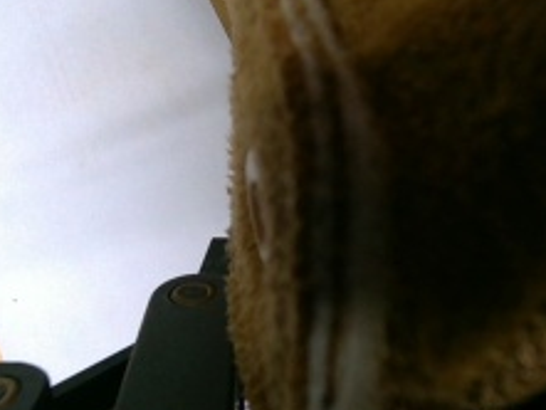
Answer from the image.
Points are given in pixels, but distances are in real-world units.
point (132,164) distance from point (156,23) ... 0.05 metres.
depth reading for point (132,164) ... 0.18 metres.
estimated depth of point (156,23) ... 0.17 metres.
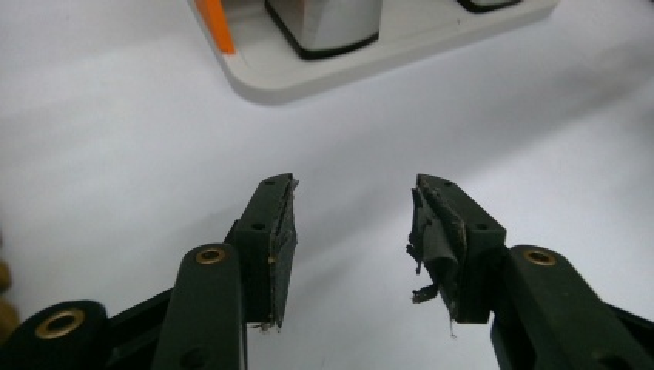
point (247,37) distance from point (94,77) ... 0.08 metres.
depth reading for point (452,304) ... 0.08 metres.
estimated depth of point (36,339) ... 0.05 metres.
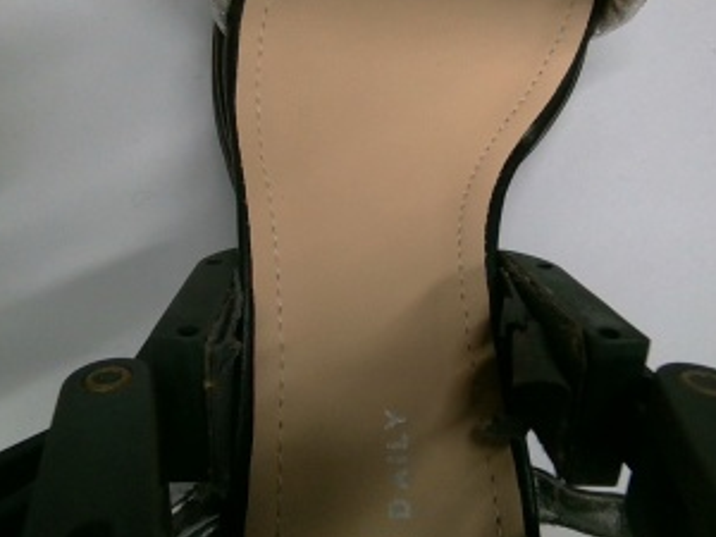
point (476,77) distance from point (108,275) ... 0.09 metres.
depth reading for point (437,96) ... 0.10 metres.
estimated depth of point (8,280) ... 0.11 metres.
